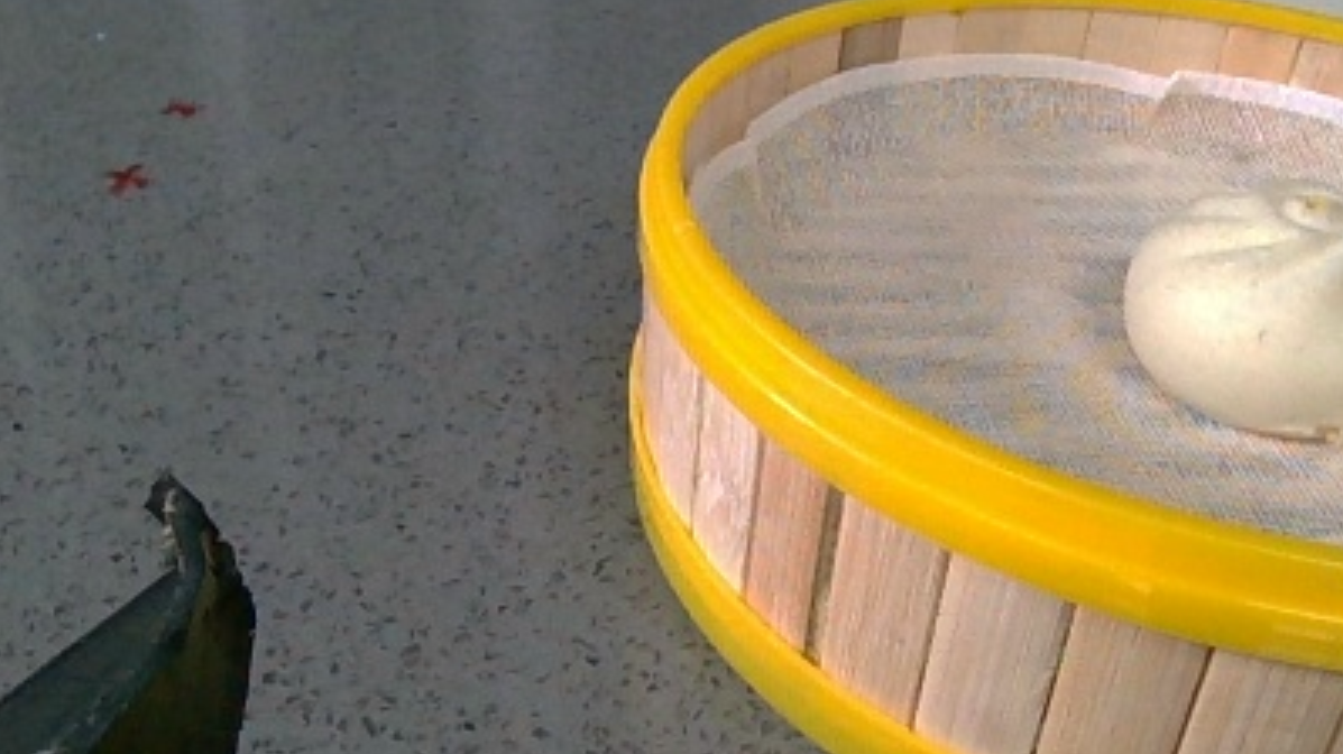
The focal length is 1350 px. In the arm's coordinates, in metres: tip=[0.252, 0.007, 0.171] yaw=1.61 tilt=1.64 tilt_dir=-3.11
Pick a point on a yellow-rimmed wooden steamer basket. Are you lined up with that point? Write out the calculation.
Yellow-rimmed wooden steamer basket: pixel (1018, 631)
Where the gripper would land if lowered straight down: below the image
Error right in the image ~ 0.040 m
Error up in the image ~ 0.064 m
Image right, in the arm's axes = (cos(yaw), sin(yaw)) = (cos(1.61), sin(1.61)) = (-0.039, 0.999)
Image up, in the arm's axes = (-sin(yaw), cos(yaw)) = (-0.999, -0.039)
Move = error right * image right + error up * image up = 0.040 * (-0.039, 0.999) + 0.064 * (-0.999, -0.039) = (-0.065, 0.037) m
New position = tip + move = (0.252, 0.007) + (-0.065, 0.037) = (0.187, 0.044) m
Distance to move = sqrt((-0.065)**2 + 0.037**2) = 0.075 m
Lined up (within 0.02 m)? 0.075 >= 0.02, so no
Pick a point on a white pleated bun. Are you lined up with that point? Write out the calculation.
White pleated bun: pixel (1287, 314)
Where the gripper would land if lowered straight down: below the image
Error right in the image ~ 0.102 m
Error up in the image ~ 0.133 m
Image right, in the arm's axes = (cos(yaw), sin(yaw)) = (cos(1.61), sin(1.61)) = (-0.039, 0.999)
Image up, in the arm's axes = (-sin(yaw), cos(yaw)) = (-0.999, -0.039)
Move = error right * image right + error up * image up = 0.102 * (-0.039, 0.999) + 0.133 * (-0.999, -0.039) = (-0.137, 0.097) m
New position = tip + move = (0.252, 0.007) + (-0.137, 0.097) = (0.115, 0.104) m
Distance to move = sqrt((-0.137)**2 + 0.097**2) = 0.168 m
Lined up (within 0.02 m)? 0.168 >= 0.02, so no
